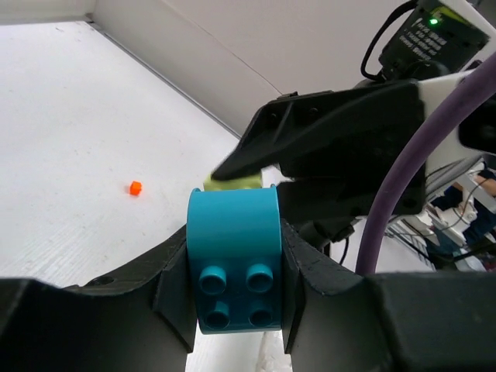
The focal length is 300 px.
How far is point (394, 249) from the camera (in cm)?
94.0
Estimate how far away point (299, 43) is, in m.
0.75
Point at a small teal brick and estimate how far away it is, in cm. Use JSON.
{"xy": [233, 228], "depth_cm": 10.3}
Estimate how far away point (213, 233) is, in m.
0.10
